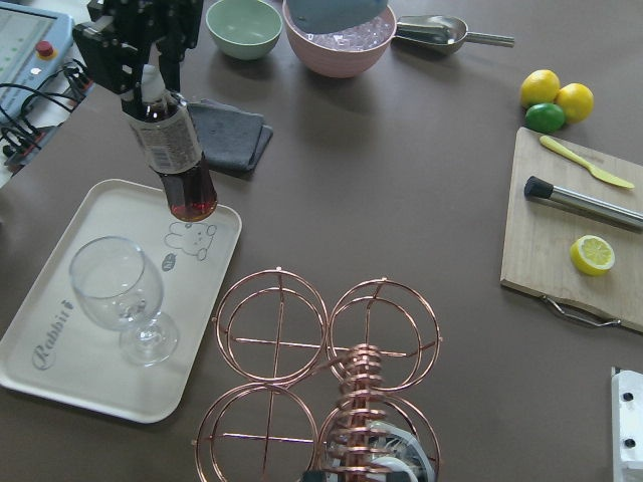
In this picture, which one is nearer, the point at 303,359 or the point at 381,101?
the point at 303,359

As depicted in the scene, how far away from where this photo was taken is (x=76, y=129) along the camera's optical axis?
67.8 centimetres

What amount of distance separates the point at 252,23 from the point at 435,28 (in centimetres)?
31.7

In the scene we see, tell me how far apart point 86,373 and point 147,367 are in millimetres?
64

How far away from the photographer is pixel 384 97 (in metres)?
0.792

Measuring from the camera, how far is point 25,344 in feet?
1.704

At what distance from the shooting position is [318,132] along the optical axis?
2.424 ft

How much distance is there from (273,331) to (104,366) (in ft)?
0.633

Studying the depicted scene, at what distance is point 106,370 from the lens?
51.8 cm

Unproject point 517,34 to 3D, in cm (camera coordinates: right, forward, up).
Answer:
(38.5, 91.8, 41.2)

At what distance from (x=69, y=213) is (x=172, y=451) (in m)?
0.334

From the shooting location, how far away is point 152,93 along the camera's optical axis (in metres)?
0.375

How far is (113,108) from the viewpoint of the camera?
2.324 ft

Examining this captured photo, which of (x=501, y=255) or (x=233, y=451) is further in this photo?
(x=501, y=255)

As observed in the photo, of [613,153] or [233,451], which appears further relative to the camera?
[613,153]

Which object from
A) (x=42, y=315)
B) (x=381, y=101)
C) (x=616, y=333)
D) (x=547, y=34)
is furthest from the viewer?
(x=547, y=34)

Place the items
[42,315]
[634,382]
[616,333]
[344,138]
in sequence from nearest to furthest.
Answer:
[42,315] → [634,382] → [616,333] → [344,138]

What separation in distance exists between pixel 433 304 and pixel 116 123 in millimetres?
529

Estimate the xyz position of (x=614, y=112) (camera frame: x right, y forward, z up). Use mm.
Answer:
(528, 841, 237)

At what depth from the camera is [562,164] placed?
74.1cm

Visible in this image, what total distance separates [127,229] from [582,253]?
0.616m

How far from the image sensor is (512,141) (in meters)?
0.778

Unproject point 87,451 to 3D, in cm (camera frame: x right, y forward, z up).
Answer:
(-24.0, 47.8, -21.3)
